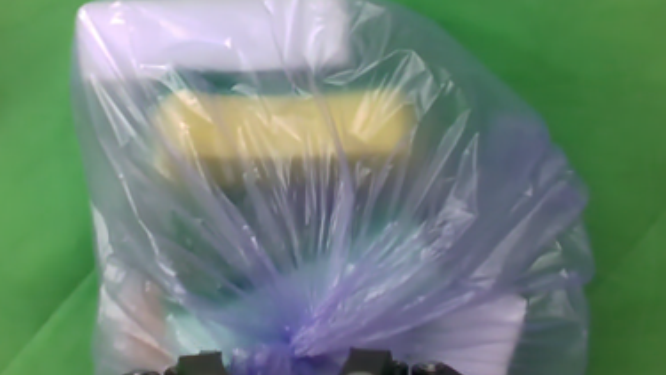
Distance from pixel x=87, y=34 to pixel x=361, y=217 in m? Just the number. 0.12
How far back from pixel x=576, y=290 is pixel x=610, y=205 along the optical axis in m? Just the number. 0.07
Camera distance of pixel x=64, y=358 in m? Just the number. 0.36
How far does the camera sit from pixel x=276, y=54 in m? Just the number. 0.27
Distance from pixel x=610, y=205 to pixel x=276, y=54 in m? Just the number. 0.19
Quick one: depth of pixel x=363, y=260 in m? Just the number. 0.27
